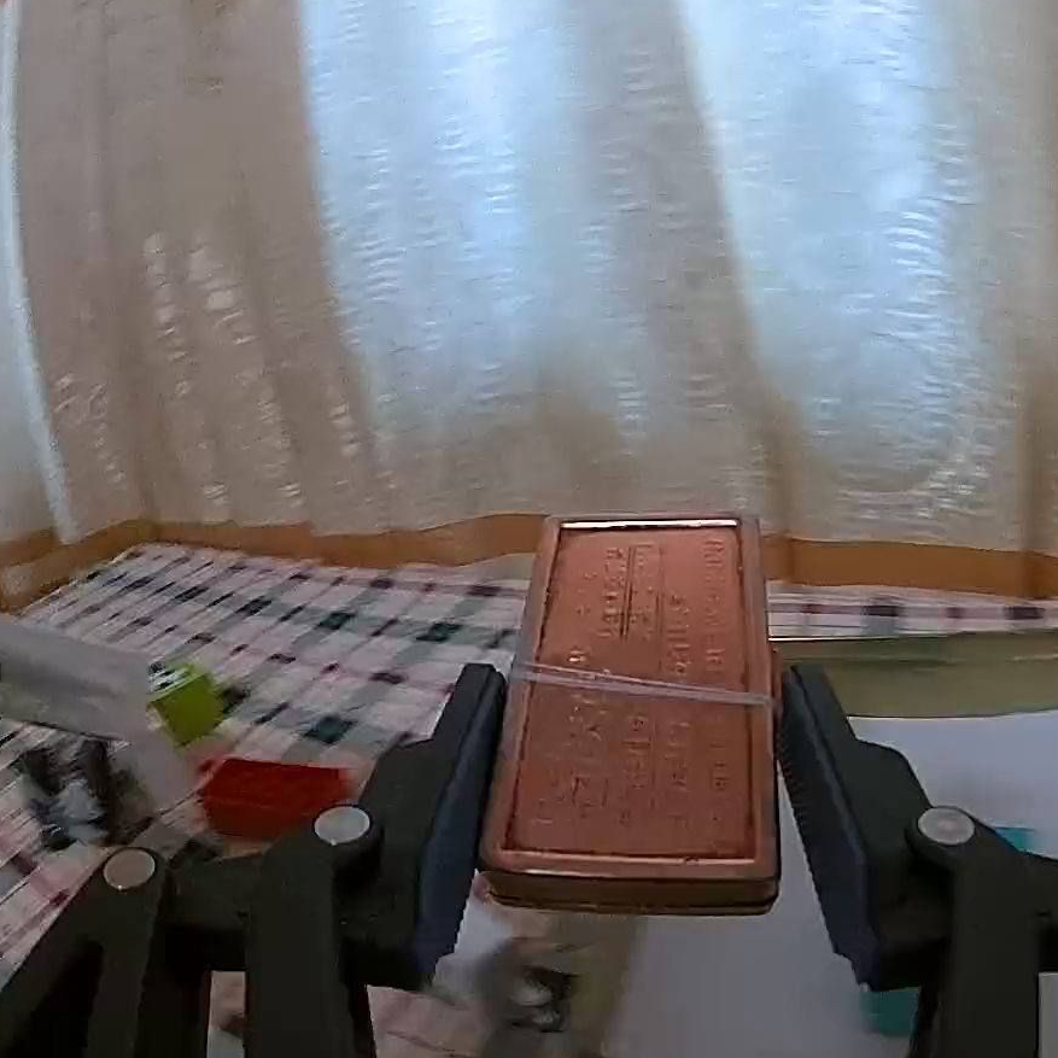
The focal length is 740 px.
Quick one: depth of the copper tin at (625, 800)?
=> 0.098 m
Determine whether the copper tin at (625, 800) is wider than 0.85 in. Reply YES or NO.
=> YES
